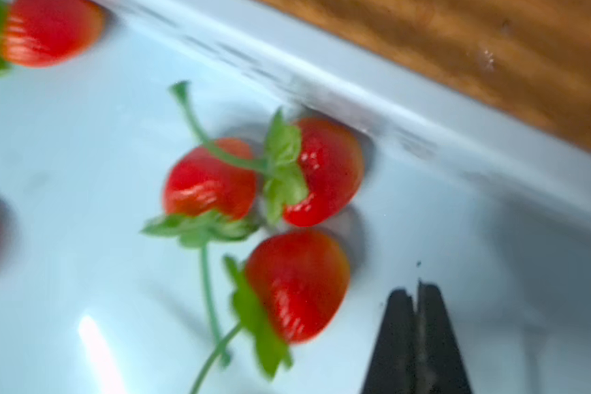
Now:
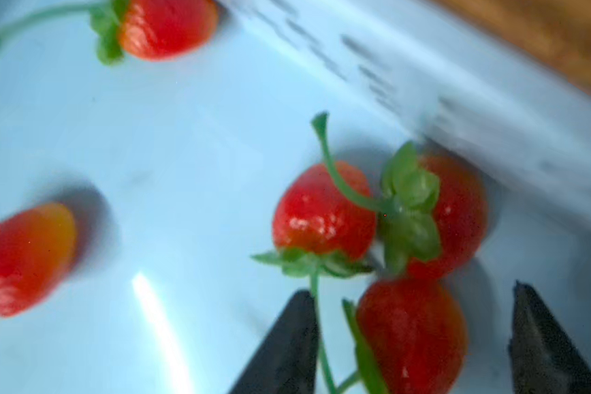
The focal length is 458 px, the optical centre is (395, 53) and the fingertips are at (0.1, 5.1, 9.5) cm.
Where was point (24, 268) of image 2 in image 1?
out of view
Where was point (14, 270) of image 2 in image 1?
out of view
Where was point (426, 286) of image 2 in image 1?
[304, 231]
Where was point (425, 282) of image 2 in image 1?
[306, 232]
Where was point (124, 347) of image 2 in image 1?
[38, 339]
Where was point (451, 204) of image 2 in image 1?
[321, 154]
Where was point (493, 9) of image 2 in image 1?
out of view
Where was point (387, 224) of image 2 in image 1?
[266, 182]
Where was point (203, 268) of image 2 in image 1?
[108, 256]
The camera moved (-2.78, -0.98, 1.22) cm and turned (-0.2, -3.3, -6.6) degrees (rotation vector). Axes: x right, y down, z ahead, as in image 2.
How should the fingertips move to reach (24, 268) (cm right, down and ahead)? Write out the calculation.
Same point in image 1: out of view, so can't triangulate
Depth ≈ 10.9 cm
Right of the camera ≈ -8.9 cm
Down from the camera ≈ 4.8 cm
Offset = (right, down, depth) - fingertips = (-8.9, 4.8, 10.9) - (0.1, 5.1, 9.5) = (-9.0, -0.3, 1.4) cm
Between the fingers? no
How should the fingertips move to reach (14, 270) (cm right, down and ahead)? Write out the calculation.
Same point in image 1: out of view, so can't triangulate
Depth ≈ 10.8 cm
Right of the camera ≈ -9.0 cm
Down from the camera ≈ 4.8 cm
Offset = (right, down, depth) - fingertips = (-9.0, 4.8, 10.8) - (0.1, 5.1, 9.5) = (-9.1, -0.3, 1.3) cm
Between the fingers? no
